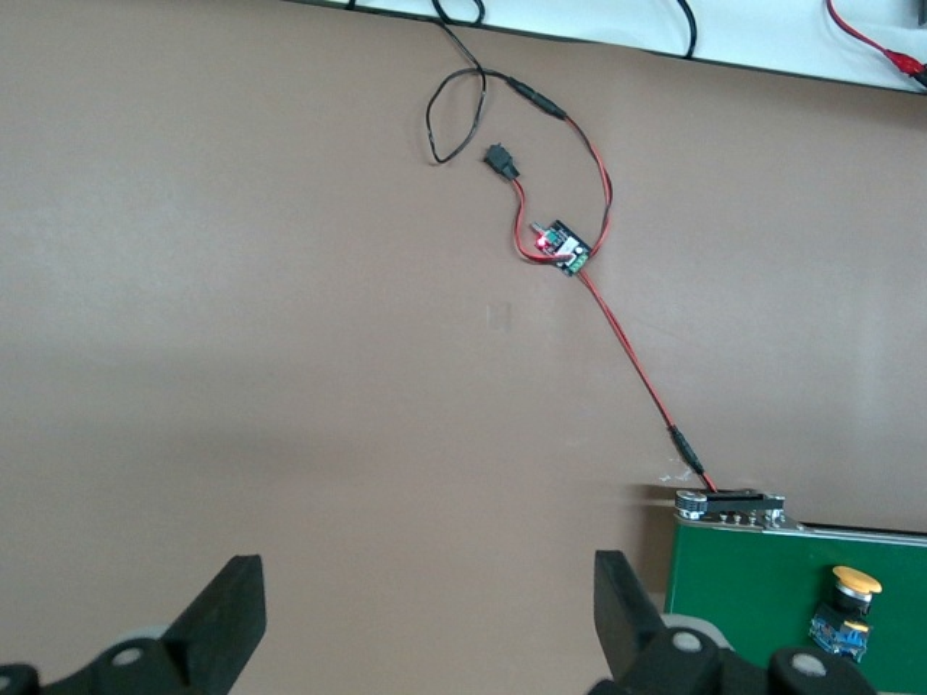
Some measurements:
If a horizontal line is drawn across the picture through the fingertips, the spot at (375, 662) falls below it.
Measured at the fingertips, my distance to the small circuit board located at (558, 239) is 44.9 cm.
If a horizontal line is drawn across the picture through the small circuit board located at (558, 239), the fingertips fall below it.
